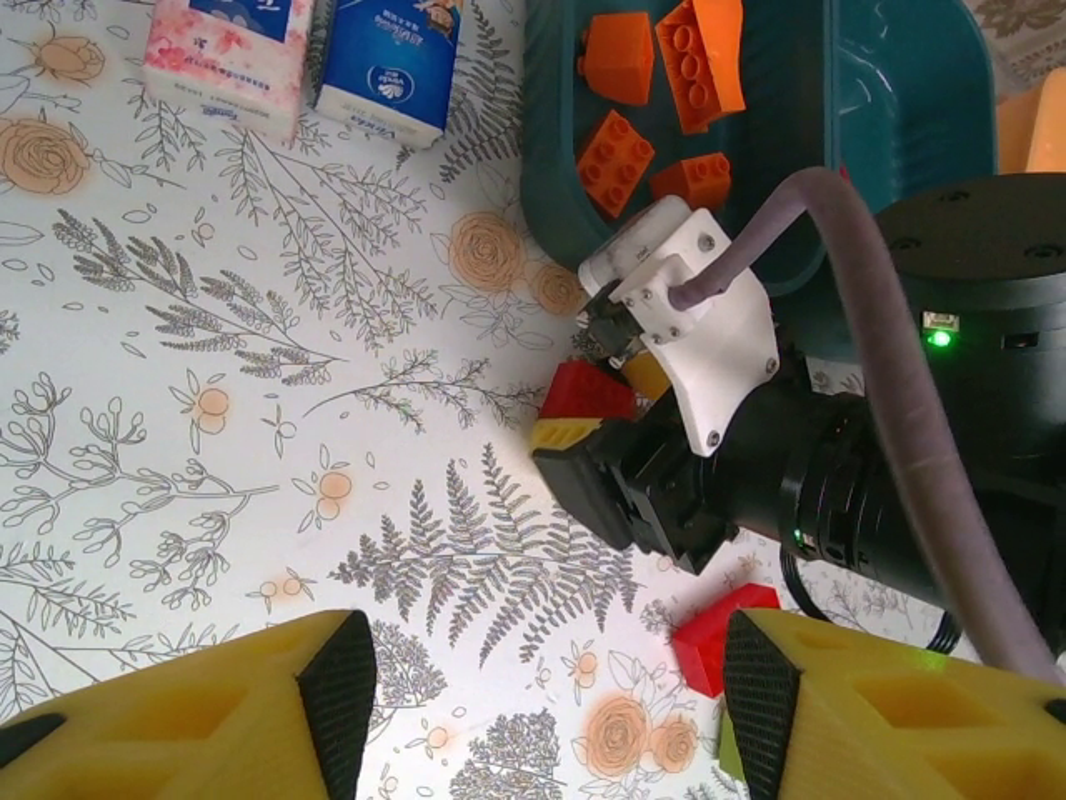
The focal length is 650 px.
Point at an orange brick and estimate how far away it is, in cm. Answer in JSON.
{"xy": [617, 157], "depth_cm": 32.7}
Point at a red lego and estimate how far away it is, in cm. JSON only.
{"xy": [702, 637], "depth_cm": 33.6}
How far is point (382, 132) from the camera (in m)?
0.284
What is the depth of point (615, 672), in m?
0.333
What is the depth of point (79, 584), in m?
0.228
